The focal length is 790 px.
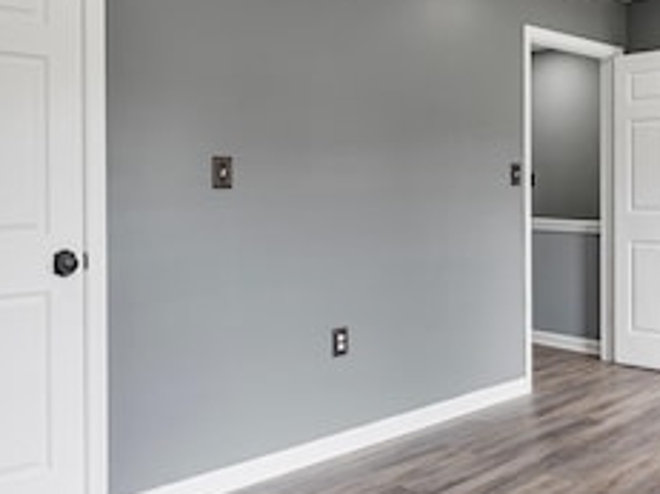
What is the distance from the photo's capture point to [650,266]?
4.79 meters

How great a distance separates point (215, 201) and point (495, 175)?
1.70 meters

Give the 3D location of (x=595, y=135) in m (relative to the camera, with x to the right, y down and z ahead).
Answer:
(2.01, -0.84, 5.68)

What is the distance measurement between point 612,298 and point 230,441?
2.89m

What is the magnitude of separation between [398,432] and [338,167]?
1.30 metres

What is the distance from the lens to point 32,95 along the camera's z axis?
9.03 feet

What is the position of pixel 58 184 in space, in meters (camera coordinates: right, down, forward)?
(-0.86, -0.21, 2.82)

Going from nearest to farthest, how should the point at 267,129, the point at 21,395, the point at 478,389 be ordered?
the point at 21,395
the point at 267,129
the point at 478,389

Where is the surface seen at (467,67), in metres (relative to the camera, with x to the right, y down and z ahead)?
(0.73, -0.94, 4.05)

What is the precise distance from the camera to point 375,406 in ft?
12.2

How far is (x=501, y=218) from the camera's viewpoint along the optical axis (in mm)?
4261

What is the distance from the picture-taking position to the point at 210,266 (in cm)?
317

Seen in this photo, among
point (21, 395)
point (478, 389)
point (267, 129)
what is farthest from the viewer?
point (478, 389)

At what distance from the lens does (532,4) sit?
173 inches

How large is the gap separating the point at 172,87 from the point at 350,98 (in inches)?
33.0

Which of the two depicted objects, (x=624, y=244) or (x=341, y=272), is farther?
(x=624, y=244)

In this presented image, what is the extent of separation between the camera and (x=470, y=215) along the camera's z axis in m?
4.09

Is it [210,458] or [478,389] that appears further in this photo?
[478,389]

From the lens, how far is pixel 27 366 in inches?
110

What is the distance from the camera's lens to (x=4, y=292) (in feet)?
9.01

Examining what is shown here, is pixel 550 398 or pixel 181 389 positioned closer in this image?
pixel 181 389

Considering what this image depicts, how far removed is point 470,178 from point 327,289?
1.08m

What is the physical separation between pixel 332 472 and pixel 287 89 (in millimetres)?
1602
